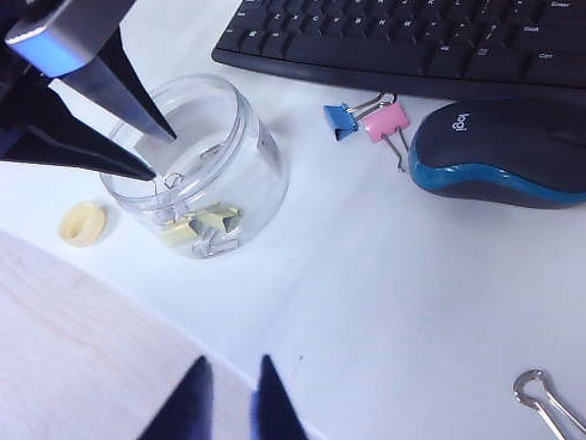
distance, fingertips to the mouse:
21.1 centimeters
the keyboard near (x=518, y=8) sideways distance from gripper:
right by 14.2 centimeters
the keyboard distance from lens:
32.9 centimeters
